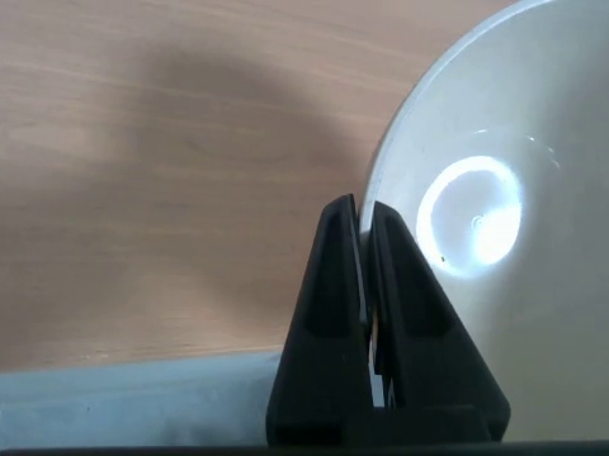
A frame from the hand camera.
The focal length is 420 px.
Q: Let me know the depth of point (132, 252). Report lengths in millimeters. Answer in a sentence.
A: Point (132, 252) lies at roughly 192 millimeters from the camera.
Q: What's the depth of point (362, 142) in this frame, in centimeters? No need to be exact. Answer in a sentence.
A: The range from the camera to point (362, 142) is 27 centimeters.
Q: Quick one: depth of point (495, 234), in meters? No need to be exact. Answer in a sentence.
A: Seen from the camera, point (495, 234) lies at a depth of 0.19 meters.
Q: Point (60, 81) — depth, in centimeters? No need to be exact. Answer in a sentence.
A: Point (60, 81) sits 21 centimeters from the camera.
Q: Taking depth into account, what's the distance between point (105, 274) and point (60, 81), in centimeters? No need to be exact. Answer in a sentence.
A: Going straight from point (105, 274) to point (60, 81) covers 10 centimeters.
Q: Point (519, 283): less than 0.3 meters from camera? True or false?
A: True
